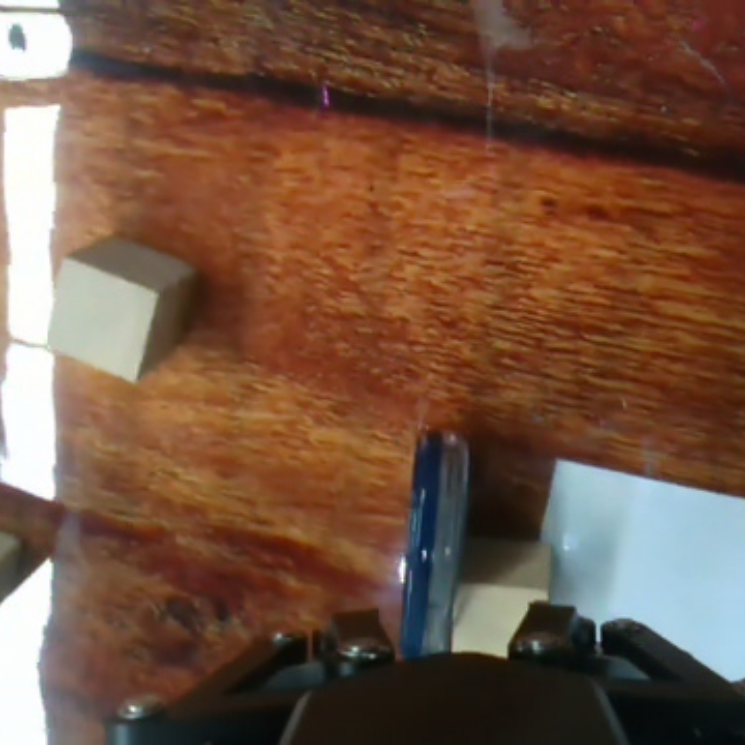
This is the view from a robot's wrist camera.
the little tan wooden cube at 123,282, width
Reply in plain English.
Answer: The little tan wooden cube at 123,282: about 40 mm.
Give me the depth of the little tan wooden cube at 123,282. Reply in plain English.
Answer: I'd say 273 mm.
